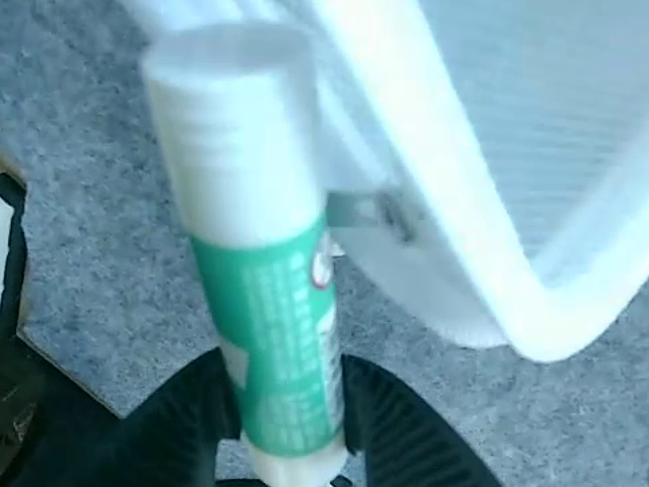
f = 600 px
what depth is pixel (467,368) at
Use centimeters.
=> 23.3
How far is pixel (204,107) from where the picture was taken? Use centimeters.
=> 7.8
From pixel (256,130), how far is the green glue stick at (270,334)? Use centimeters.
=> 3.5
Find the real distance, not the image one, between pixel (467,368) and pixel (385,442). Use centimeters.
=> 14.1
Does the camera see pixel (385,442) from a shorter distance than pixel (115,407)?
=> yes
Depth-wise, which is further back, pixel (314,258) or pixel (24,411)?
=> pixel (24,411)
